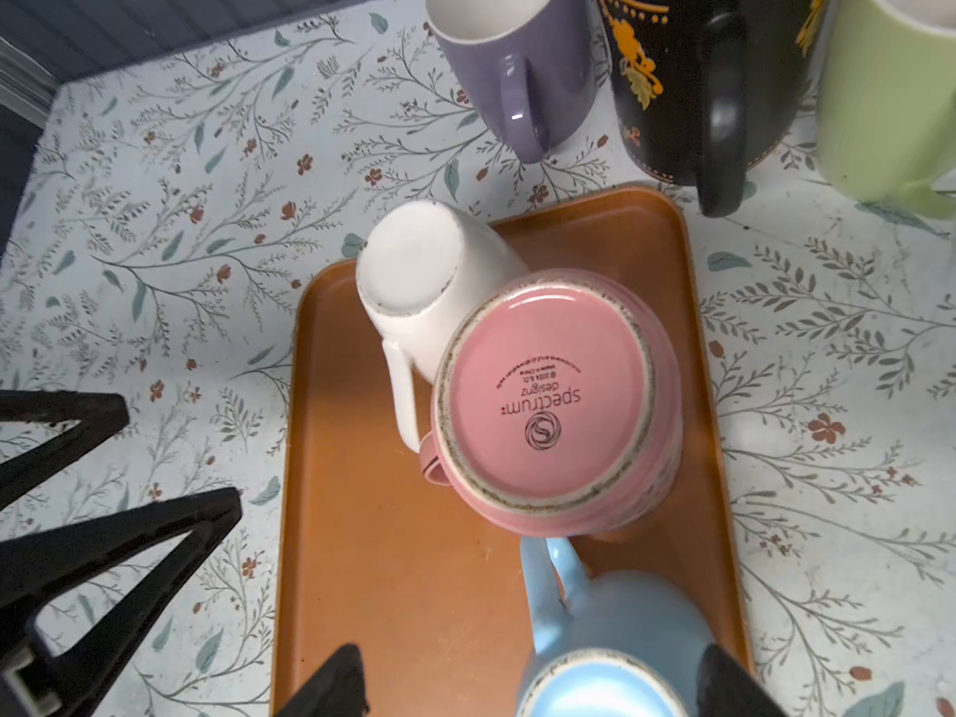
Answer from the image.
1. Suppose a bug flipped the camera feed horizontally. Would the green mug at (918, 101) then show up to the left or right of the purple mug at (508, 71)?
left
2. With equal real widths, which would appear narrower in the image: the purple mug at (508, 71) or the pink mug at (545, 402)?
the purple mug
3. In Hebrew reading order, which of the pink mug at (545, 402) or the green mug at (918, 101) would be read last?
the pink mug
